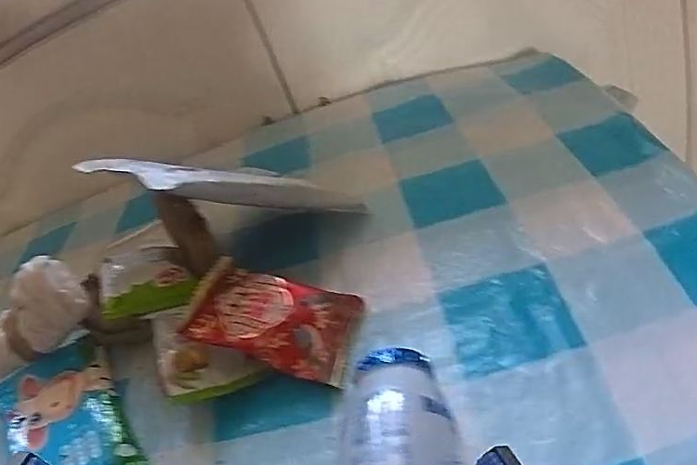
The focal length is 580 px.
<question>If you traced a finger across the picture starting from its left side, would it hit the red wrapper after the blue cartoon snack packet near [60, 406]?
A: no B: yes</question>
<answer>B</answer>
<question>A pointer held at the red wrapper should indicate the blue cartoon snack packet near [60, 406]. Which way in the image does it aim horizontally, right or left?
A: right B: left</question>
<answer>B</answer>
